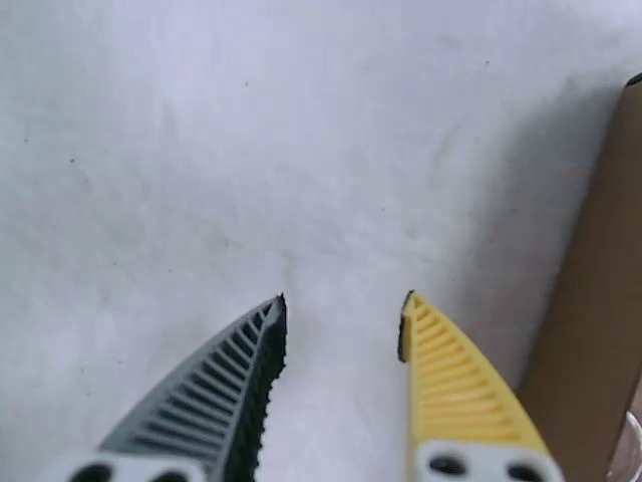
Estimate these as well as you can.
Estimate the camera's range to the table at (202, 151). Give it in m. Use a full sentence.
In this image, the depth of the table at (202, 151) is roughly 0.152 metres.
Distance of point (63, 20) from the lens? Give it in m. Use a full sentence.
Point (63, 20) lies at roughly 0.151 metres from the camera.
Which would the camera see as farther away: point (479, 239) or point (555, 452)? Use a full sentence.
Given point (479, 239) and point (555, 452), the farther one from the lens is point (479, 239).
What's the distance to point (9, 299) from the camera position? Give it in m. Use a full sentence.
The camera is separated from point (9, 299) by 0.152 metres.
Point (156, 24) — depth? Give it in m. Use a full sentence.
Looking through the camera, point (156, 24) is about 0.152 metres away.
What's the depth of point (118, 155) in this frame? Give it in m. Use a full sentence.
Relative to the camera, point (118, 155) sits at a depth of 0.152 metres.
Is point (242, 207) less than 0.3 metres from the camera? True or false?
true
